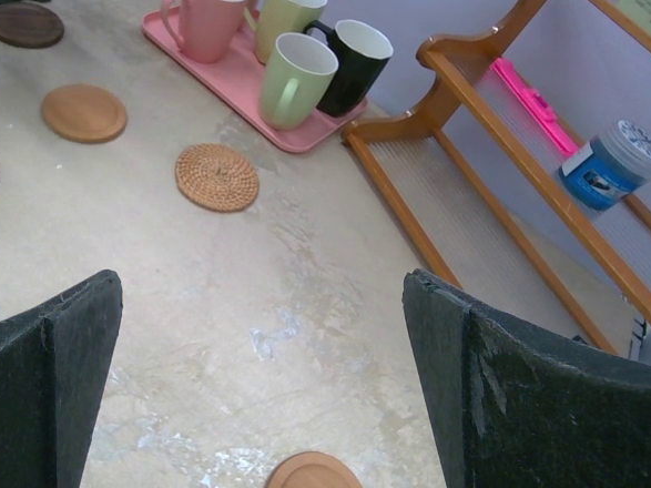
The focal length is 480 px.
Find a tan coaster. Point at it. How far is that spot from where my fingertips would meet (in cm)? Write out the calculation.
Where the fingertips would meet: pixel (262, 279), depth ~ 15.0 cm
Tan coaster: pixel (83, 111), depth ~ 53.7 cm
Ahead = object depth - fingertip depth = 53.7 - 15.0 = 38.7 cm
Right of the fingertips ~ -20.4 cm
Down from the fingertips ~ -14.8 cm
Distance = sqrt(ahead**2 + right**2 + down**2) = sqrt(38.7**2 + (-20.4)**2 + (-14.8)**2) = 46.2 cm
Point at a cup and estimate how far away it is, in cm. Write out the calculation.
Location: (302, 61)
Edges: (271, 124), (314, 39)
Span in the image = sqrt((314 - 271)**2 + (124 - 39)**2) = 95 px
Physical span ~ 12.4 cm
Depth = focal length * physical span / span in the image = 480 * 12.4 / 95 = 62.7 cm
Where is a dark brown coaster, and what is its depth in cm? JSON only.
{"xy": [21, 22], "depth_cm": 59.1}
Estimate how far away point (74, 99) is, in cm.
54.5
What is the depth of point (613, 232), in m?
0.479
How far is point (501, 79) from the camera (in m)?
0.601
